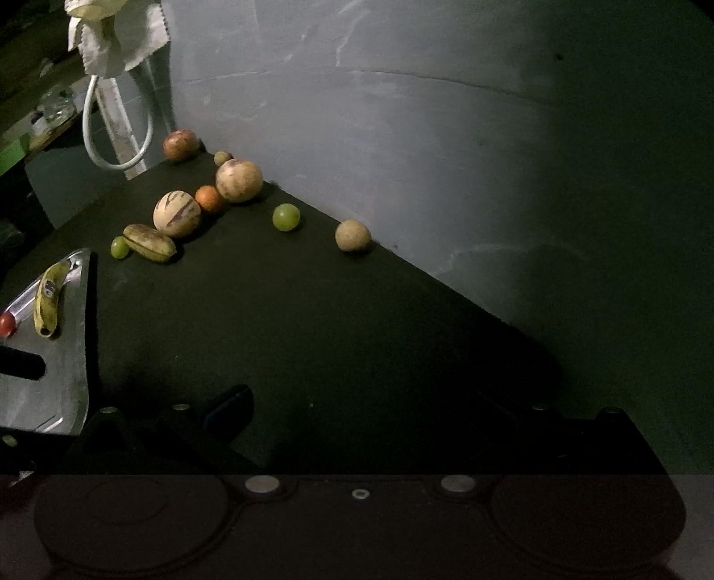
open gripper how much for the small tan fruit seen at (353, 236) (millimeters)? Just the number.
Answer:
28
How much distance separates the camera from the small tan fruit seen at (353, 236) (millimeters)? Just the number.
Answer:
261
